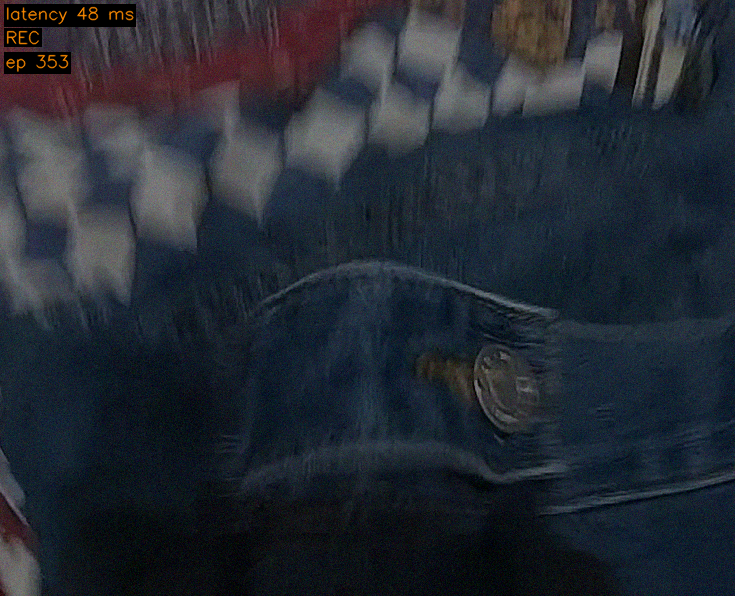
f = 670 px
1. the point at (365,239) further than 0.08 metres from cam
yes
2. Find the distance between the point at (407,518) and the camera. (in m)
approximately 0.106 metres
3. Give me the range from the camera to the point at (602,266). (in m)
approximately 0.130 metres
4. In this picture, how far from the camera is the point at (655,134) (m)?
approximately 0.140 metres
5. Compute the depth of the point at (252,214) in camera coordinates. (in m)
approximately 0.145 metres
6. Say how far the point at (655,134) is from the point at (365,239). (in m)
approximately 0.071 metres
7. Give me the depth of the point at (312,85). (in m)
approximately 0.159 metres
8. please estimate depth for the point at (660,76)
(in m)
approximately 0.166 metres
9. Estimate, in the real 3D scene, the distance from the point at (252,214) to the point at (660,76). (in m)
approximately 0.116 metres
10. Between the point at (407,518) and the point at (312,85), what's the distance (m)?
approximately 0.106 metres
